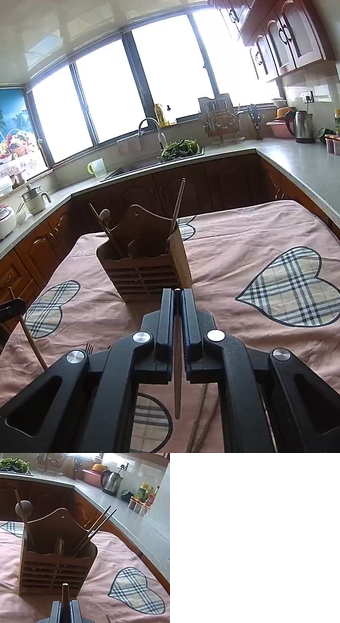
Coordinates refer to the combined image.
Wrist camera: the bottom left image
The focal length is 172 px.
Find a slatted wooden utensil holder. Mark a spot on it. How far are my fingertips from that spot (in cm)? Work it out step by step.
Where the fingertips would meet: pixel (63, 606), depth ≈ 13.1 cm
Slatted wooden utensil holder: pixel (56, 565), depth ≈ 33.6 cm
Ahead = object depth − fingertip depth = 33.6 − 13.1 = 20.5 cm
Right of the fingertips ≈ -1.4 cm
Down from the fingertips ≈ -2.7 cm
Distance = √(ahead² + right² + down²) = √(20.5² + (-1.4)² + (-2.7)²) = 20.7 cm
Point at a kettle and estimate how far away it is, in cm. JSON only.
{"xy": [112, 482], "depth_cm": 141.6}
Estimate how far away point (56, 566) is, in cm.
33.7
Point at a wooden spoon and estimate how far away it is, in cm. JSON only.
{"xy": [24, 509], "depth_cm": 31.8}
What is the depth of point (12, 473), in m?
1.195
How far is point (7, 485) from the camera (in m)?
1.191
